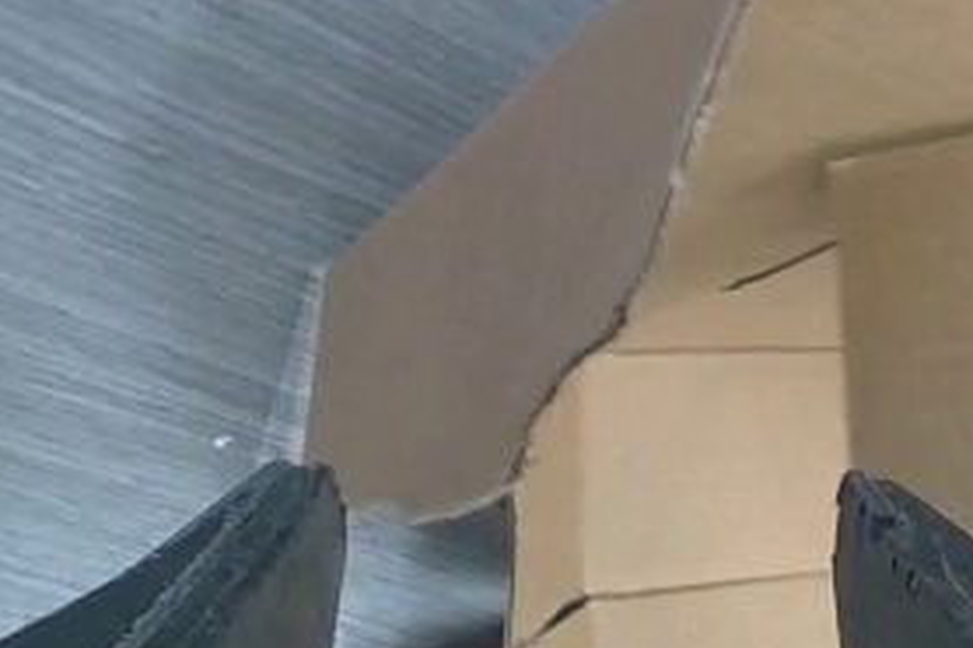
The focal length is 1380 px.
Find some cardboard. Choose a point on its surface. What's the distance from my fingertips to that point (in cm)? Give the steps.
Where the fingertips would meet: at (584, 506), depth ≈ 14.9 cm
Cardboard: at (677, 467), depth ≈ 34.1 cm
Forward = object depth − fingertip depth = 34.1 − 14.9 = 19.2 cm
Right of the fingertips ≈ 1.8 cm
Down from the fingertips ≈ 1.4 cm
Total distance = √(forward² + right² + down²) = √(19.2² + 1.8² + 1.4²) = 19.3 cm
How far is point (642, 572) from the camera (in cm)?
33.6
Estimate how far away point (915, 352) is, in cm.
22.4
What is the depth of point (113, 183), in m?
0.279
